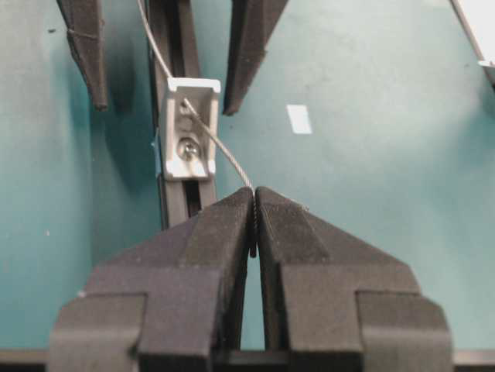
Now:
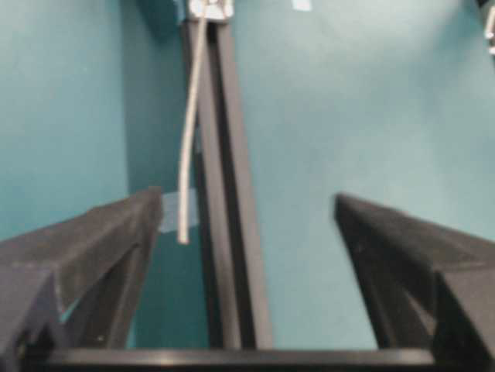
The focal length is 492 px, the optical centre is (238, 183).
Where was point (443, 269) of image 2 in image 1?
on the gripper
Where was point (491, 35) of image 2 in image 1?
out of view
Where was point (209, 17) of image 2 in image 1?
[189, 175]
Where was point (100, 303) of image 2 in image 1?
on the gripper
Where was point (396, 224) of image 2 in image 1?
on the gripper
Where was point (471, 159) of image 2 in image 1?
out of view
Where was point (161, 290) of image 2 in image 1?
out of view
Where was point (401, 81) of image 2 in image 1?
[420, 209]
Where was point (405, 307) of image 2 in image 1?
on the gripper
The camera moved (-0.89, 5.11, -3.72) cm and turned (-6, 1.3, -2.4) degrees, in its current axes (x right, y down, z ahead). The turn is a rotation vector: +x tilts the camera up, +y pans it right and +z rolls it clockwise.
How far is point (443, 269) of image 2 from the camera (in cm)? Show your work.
In image 1: it moves with the camera, so can't triangulate
Depth ≈ 9.2 cm
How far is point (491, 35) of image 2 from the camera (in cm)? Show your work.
In image 1: out of view, so can't triangulate
Depth ≈ 32.8 cm
